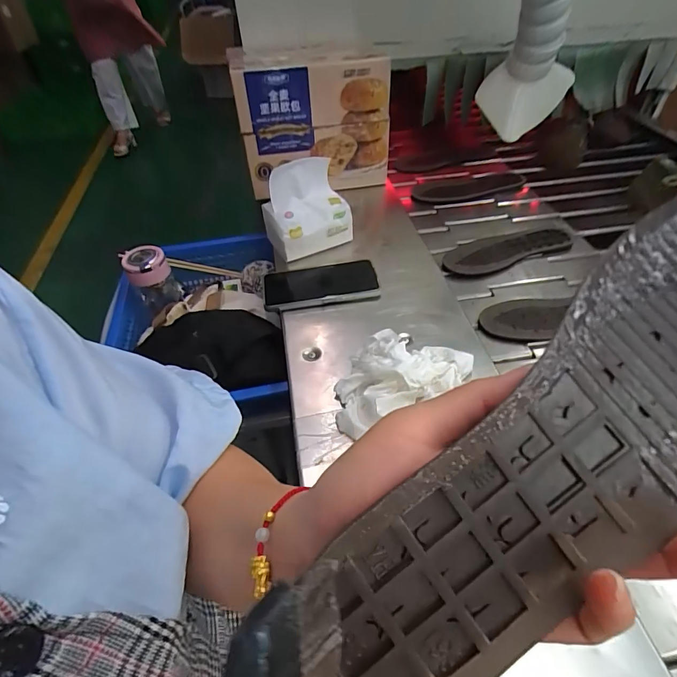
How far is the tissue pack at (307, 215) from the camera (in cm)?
63.5
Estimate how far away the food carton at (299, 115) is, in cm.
74.3
